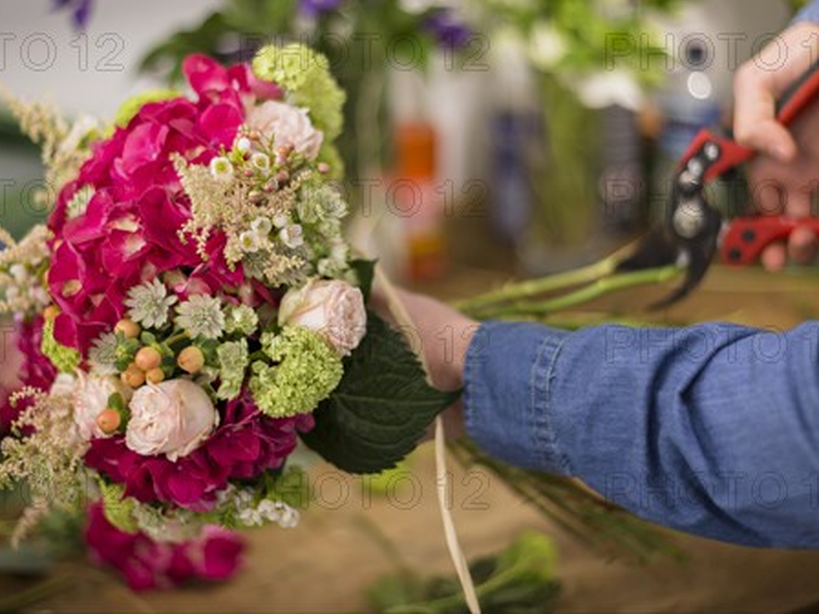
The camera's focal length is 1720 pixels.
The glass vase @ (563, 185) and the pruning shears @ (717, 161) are 0.57 m apart.
